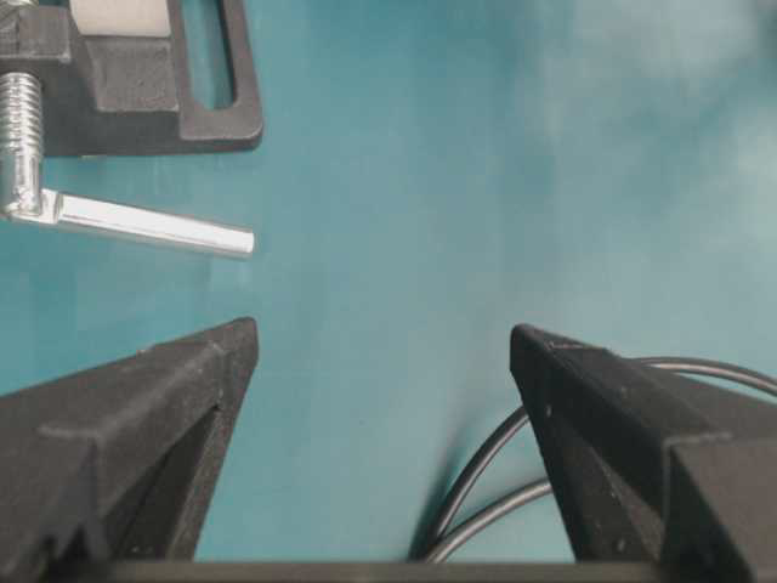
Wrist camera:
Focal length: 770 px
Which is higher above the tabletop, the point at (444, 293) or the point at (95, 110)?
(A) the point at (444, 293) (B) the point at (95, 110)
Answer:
B
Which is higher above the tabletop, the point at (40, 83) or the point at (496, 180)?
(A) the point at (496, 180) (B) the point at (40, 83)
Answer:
B
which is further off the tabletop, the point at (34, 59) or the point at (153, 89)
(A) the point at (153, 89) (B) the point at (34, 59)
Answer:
B
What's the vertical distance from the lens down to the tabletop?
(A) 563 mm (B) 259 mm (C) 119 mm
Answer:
B
